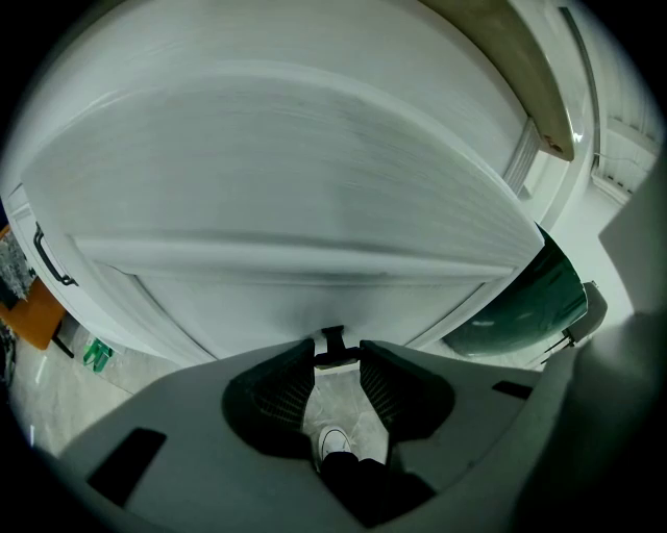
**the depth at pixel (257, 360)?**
2.5 in.

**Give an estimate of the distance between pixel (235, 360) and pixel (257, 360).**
0.4 in.

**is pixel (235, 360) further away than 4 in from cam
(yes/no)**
No.

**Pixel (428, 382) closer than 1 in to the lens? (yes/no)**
No.

